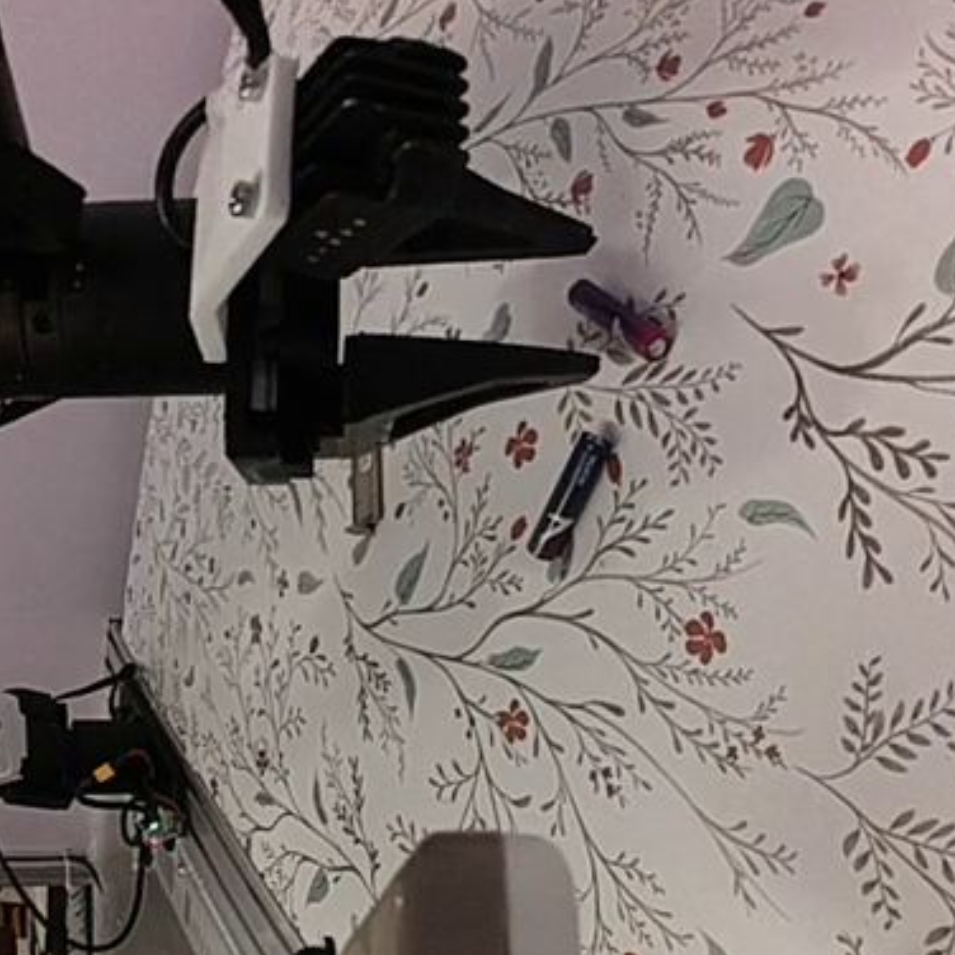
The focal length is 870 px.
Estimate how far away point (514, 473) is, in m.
0.305
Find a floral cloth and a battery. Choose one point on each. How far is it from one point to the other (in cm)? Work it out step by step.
Floral cloth: at (859, 707), depth ≈ 18.3 cm
Battery: at (593, 448), depth ≈ 26.1 cm
Offset across the image ≈ 8.4 cm
Depth offset = 26.1 − 18.3 = 7.8 cm
Distance = √(offset across the image² + depth offset²) = √(8.4² + 7.8²) = 11.5 cm
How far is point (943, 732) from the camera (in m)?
0.163
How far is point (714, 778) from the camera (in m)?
0.218
